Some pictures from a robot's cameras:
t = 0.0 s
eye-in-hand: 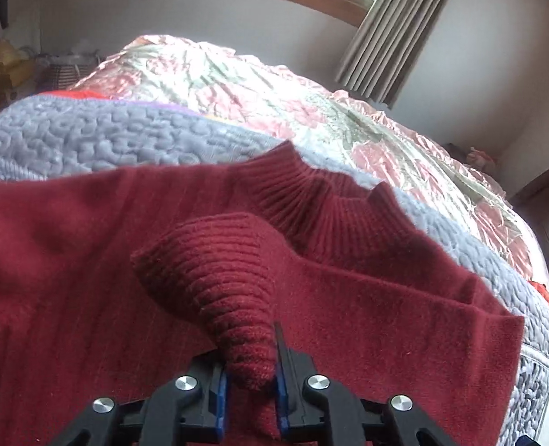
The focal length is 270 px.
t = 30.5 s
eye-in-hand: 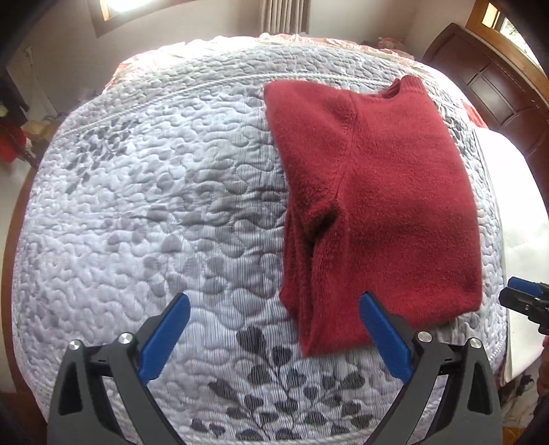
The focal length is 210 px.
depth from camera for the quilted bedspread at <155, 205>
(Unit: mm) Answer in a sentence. The range from the camera to the quilted bedspread at <155, 205> is 211 millimetres.
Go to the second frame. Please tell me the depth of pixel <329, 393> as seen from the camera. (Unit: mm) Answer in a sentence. Relative to the camera, pixel <329, 393> sits at a depth of 155 millimetres.
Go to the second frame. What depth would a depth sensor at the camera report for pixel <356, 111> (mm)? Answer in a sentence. Relative to the camera, pixel <356, 111> sits at a depth of 193 millimetres.
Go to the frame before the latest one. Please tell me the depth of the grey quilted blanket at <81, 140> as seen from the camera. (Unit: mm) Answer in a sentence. Seen from the camera, the grey quilted blanket at <81, 140> lies at a depth of 234 millimetres.
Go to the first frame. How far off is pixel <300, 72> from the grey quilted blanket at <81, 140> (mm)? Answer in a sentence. In the real scene, the grey quilted blanket at <81, 140> and pixel <300, 72> are separated by 1462 millimetres, point to point.
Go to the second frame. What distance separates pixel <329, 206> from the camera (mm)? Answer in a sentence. Pixel <329, 206> lies at roughly 142 millimetres from the camera.
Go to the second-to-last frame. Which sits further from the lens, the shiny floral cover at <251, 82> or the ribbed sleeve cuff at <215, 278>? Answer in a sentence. For the ribbed sleeve cuff at <215, 278> versus the shiny floral cover at <251, 82>, the deeper object is the shiny floral cover.
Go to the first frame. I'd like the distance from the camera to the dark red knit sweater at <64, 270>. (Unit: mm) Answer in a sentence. The depth of the dark red knit sweater at <64, 270> is 141 millimetres.
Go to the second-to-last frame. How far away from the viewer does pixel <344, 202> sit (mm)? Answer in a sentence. The camera sees pixel <344, 202> at a depth of 209 millimetres.
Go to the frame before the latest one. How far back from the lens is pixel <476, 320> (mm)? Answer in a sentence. From the look of it, pixel <476, 320> is 173 millimetres from the camera.
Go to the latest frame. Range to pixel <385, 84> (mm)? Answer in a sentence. The range from the camera to pixel <385, 84> is 259 millimetres.
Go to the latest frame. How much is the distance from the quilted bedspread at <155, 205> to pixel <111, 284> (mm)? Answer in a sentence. From the quilted bedspread at <155, 205> to pixel <111, 284> it is 103 millimetres.
